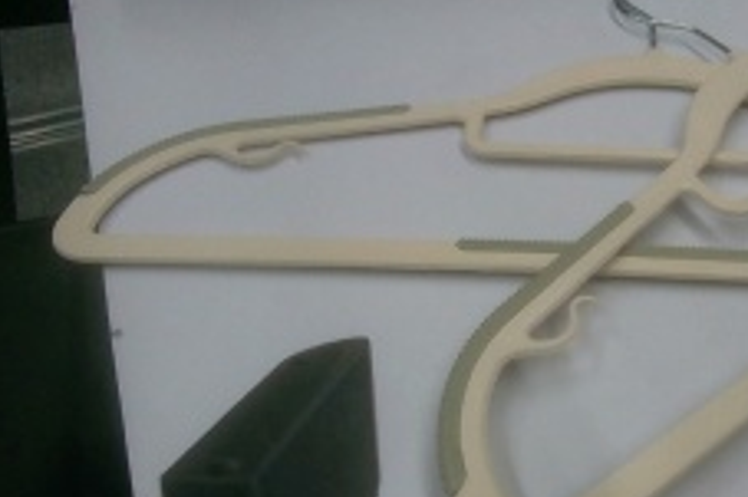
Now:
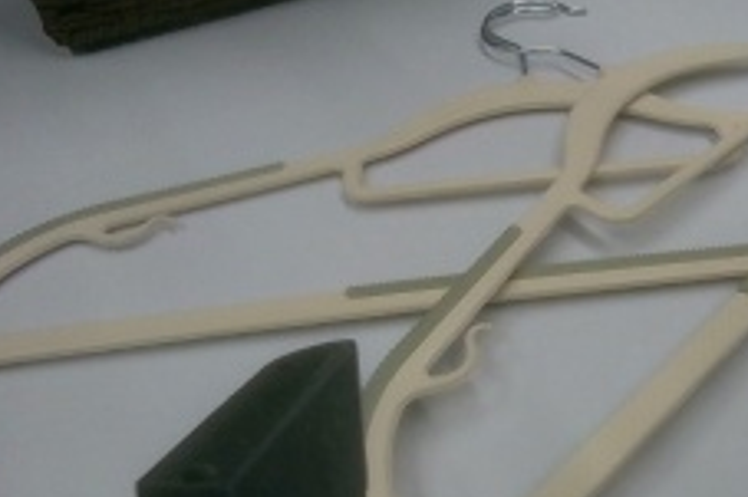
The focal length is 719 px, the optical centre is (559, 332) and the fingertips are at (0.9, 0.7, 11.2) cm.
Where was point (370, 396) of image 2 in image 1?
[472, 350]
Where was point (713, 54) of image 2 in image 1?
out of view
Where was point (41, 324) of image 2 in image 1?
[174, 230]
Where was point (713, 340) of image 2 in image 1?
out of view
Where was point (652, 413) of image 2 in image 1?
[742, 409]
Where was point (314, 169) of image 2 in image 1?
[437, 116]
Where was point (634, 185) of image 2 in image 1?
out of view
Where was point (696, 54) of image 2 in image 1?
out of view
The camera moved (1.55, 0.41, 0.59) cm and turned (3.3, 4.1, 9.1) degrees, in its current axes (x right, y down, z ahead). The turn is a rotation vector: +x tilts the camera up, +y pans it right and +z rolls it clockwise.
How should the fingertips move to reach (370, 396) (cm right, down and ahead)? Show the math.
Match in image 1: (472, 350)
Lens distortion: small
Without the rotation = (472, 350) rotated by (-3.3, -4.1, -9.1) degrees = (426, 410)
Parallax in x = 426 - 370 = 56 px
Pixels from centre = 426 - 559 = -133 px
Depth = (focal length * move right - pixels from centre * move ahead) / parallax = (719 * 1.55 - (-133) * 0.59) / 56 = (1114.45 - (-78.47)) / 56 = 1192.92 / 56 = 21.3 cm
Right of the camera = (x - centre x) * depth / focal length = (370 - 559) * 21.3 / 719 = -5.6 cm
Down from the camera = (y - centre y) * depth / focal length = (396 - 332) * 21.3 / 719 = 1.9 cm
From the fingertips = (right, down, depth) - fingertips = (-5.6, 1.9, 21.3) - (0.9, 0.7, 11.2) = (-6.5, 1.2, 10.1) cm
Would closing now pinch that exact spot? no
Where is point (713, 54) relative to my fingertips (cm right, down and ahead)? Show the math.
Match in image 1: out of view, so can't triangulate
Depth by eye: about 32.5 cm
Right of the camera = (x - centre x) * depth / focal length = (713 - 559) * 32.5 / 719 = 7.0 cm
Down from the camera = (y - centre y) * depth / focal length = (54 - 332) * 32.5 / 719 = -12.6 cm
From the fingertips = (right, down, depth) - fingertips = (7.0, -12.6, 32.5) - (0.9, 0.7, 11.2) = (6.1, -13.3, 21.3) cm
Would closing now pinch that exact spot? no
